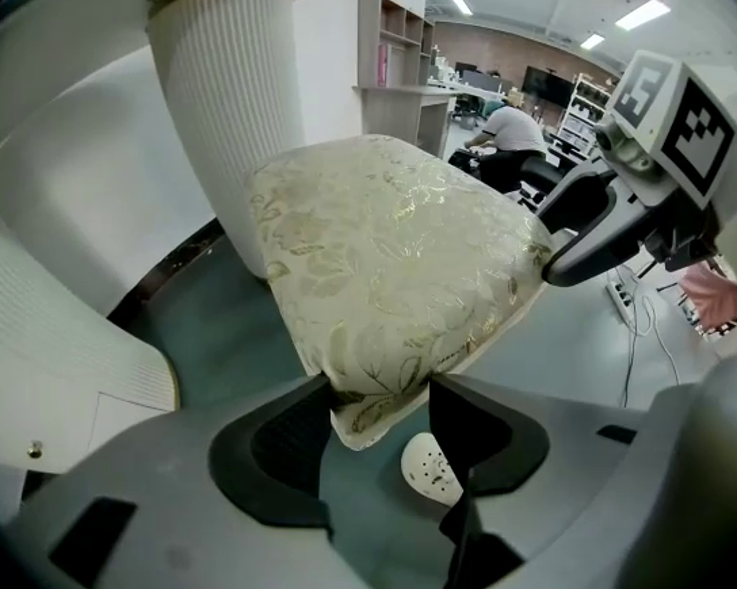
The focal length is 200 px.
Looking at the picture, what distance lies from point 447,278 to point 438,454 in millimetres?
428

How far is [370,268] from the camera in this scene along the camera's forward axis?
110 millimetres

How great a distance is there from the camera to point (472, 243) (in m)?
0.12

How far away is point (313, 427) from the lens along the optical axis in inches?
2.98

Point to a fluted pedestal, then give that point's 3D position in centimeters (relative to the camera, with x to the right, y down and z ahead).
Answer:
(225, 108), at (-24.2, -30.0, 22.1)

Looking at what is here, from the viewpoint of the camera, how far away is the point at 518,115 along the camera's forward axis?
38.33 inches

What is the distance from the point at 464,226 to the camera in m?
0.12

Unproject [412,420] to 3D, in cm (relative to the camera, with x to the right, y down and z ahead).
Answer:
(9.7, 28.7, 42.4)

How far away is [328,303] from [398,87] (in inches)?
50.63

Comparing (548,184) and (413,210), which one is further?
(548,184)

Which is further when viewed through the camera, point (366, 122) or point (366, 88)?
point (366, 122)

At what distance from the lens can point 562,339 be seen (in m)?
0.50

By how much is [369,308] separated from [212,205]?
50.8cm

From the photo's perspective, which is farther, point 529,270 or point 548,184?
point 548,184

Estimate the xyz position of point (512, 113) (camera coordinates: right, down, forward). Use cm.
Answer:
(108.2, -134.4, 98.9)

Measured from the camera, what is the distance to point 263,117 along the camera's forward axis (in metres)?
0.27

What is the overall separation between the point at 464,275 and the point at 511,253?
42 millimetres

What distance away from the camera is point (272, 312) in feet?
1.86
